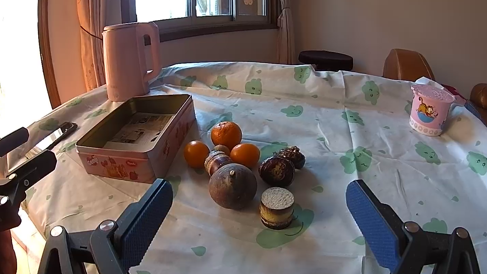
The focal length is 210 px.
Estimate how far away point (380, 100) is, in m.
0.427
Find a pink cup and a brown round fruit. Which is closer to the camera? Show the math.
Pink cup: at (431, 102), depth ≈ 29.9 cm
Brown round fruit: at (232, 186), depth ≈ 18.7 cm
Depths: 18.7 < 29.9
Answer: brown round fruit
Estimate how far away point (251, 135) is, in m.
0.340
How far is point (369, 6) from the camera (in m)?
1.910
